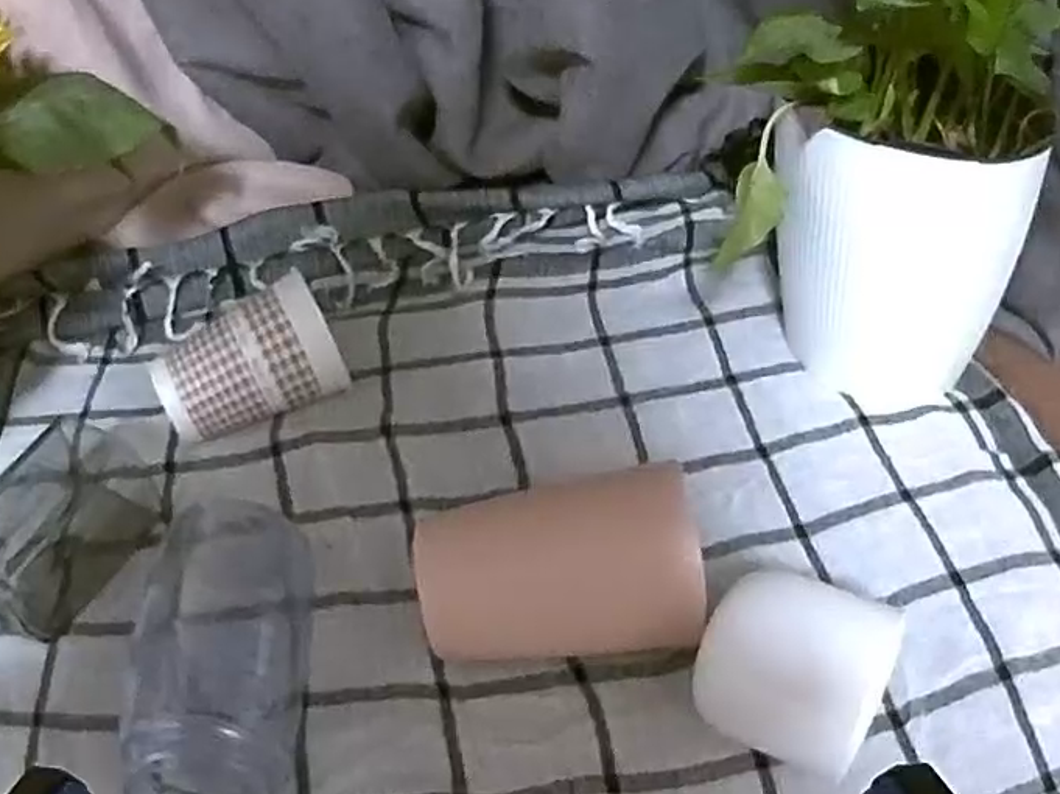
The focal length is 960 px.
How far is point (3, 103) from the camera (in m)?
0.440
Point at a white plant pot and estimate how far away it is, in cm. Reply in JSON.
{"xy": [897, 260], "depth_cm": 40.9}
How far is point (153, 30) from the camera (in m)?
0.545
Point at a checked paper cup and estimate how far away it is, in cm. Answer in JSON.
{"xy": [246, 352], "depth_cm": 47.7}
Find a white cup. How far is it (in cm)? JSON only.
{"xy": [799, 668], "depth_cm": 31.5}
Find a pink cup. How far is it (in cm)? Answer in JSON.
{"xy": [556, 565], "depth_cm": 35.6}
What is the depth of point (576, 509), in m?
0.362
